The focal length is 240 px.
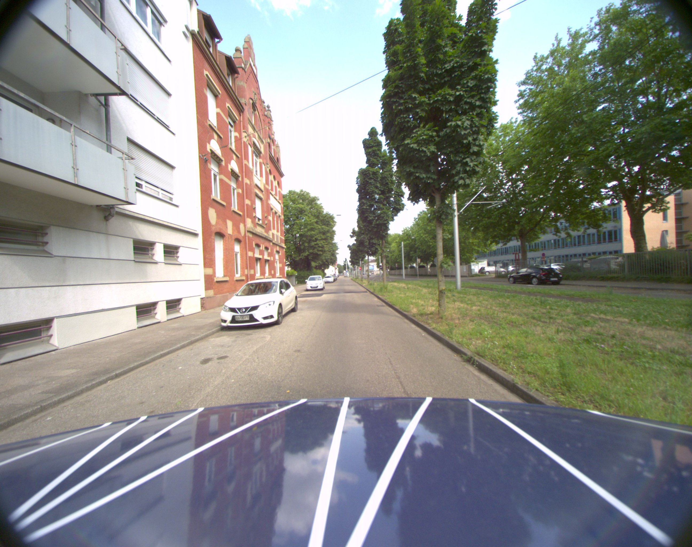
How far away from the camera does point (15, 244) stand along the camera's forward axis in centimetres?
495

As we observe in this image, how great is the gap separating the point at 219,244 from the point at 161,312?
5.44 meters

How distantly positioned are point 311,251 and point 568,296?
114 ft

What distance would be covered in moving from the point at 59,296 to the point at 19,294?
0.68 metres

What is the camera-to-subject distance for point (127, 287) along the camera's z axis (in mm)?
7292

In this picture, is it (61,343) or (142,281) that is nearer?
(61,343)

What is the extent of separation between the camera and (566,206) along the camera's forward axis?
67.2 ft

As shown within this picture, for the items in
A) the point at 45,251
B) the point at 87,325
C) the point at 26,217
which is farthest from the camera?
the point at 87,325

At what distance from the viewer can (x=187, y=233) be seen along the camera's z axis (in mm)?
10032

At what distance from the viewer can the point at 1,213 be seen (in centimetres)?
463

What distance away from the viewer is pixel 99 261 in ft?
21.3

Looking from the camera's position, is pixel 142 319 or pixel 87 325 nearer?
pixel 87 325

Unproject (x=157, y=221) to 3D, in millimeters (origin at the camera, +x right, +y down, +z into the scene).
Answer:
(-6697, -1934, 8594)

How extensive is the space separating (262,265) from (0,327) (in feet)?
46.5

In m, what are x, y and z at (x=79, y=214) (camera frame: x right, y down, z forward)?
(-6.65, -1.54, 6.04)

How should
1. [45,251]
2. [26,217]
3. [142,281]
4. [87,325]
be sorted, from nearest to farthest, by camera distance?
[26,217], [45,251], [87,325], [142,281]

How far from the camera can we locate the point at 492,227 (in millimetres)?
30565

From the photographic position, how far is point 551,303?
30.7 ft

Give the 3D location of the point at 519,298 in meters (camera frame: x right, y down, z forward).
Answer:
(7.83, 1.01, 11.08)

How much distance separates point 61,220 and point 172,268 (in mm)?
3744

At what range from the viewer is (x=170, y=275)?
29.9 feet

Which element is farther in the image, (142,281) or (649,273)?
(649,273)

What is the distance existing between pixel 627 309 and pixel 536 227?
79.1 feet
